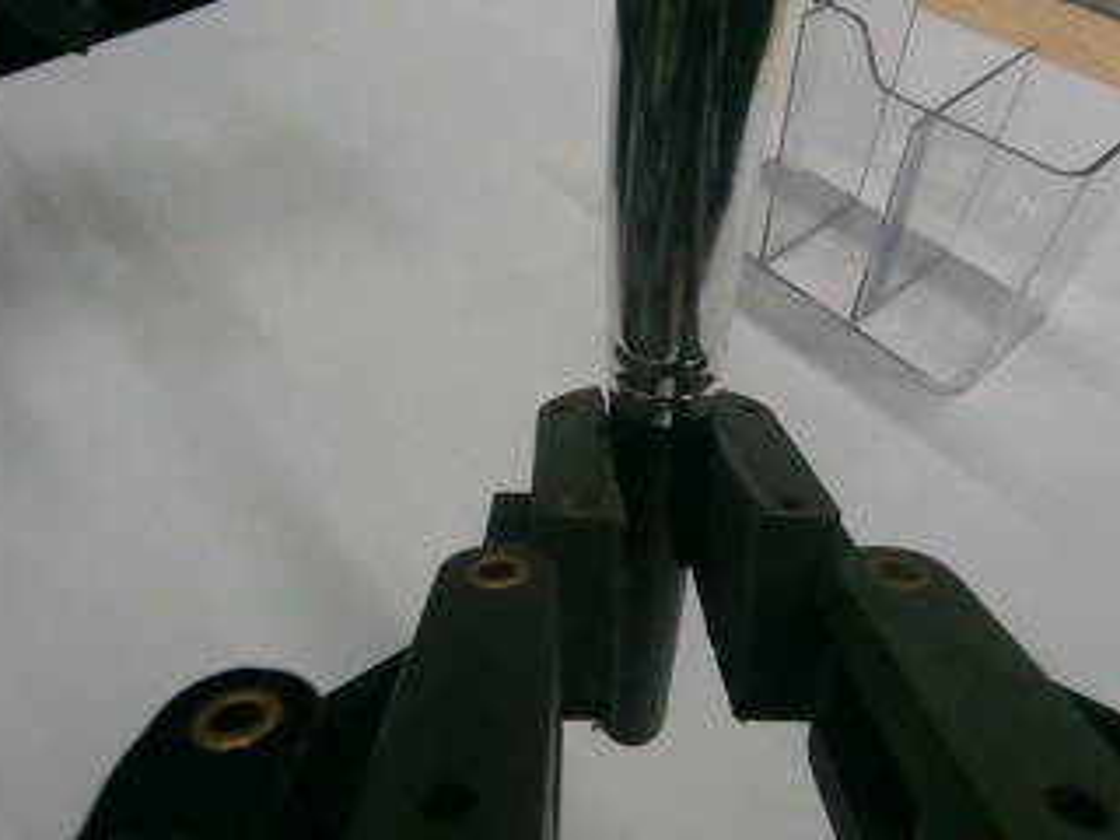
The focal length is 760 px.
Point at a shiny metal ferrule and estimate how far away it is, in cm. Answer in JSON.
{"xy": [694, 68], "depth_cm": 6.7}
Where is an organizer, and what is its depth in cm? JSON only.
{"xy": [967, 218], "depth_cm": 20.3}
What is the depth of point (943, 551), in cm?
21.7
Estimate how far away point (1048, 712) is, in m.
0.053
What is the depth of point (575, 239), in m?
0.304
